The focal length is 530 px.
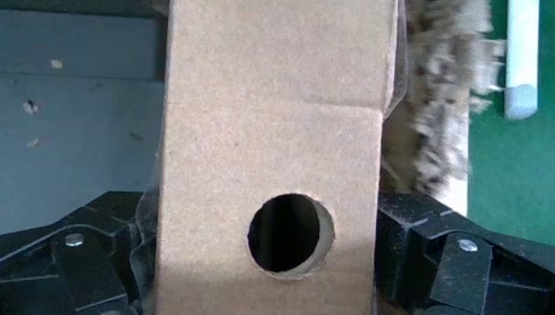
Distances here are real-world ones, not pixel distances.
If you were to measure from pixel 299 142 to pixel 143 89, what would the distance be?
26.5 cm

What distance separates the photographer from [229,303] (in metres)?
0.12

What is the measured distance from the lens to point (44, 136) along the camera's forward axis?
0.35m

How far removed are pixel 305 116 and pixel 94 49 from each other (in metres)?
0.26

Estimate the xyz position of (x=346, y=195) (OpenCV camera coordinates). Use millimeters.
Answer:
(16, 9, 124)

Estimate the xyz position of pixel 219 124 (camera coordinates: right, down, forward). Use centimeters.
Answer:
(-1.3, -0.7, 11.5)

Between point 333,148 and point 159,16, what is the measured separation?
0.25 m

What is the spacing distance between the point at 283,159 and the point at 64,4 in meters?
0.25

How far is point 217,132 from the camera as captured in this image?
0.378 ft

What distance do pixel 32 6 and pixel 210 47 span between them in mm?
254

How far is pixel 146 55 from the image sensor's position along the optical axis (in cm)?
35.0

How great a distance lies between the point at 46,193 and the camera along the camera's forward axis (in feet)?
1.17

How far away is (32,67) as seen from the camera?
0.33m

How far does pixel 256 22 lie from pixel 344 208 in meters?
0.05

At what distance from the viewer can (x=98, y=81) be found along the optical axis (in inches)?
13.93

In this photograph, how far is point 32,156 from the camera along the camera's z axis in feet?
1.15

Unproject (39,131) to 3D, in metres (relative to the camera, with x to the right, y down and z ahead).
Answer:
(-0.164, -0.018, 0.350)

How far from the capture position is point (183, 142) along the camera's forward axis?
0.11 meters
